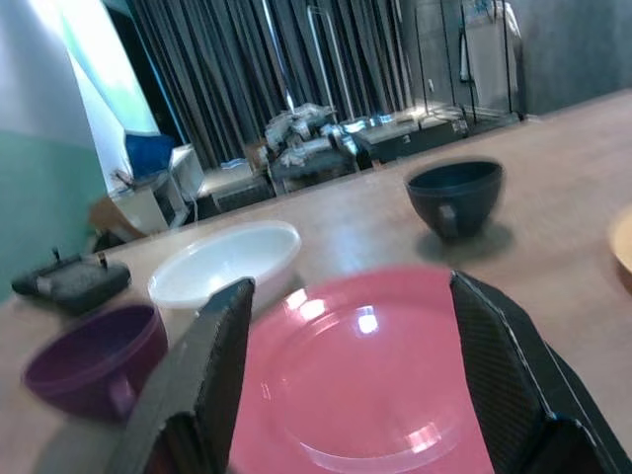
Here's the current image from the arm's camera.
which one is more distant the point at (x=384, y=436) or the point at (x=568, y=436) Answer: The point at (x=384, y=436), by depth.
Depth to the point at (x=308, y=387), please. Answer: It's roughly 26.3cm from the lens.
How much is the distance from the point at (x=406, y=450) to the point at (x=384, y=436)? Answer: I get 1.5cm.
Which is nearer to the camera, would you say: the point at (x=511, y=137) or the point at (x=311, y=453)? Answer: The point at (x=311, y=453) is closer.
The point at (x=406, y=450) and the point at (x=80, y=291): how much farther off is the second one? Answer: Around 24.8cm deeper.
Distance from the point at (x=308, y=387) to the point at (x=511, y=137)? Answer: Somewhere around 60.3cm.
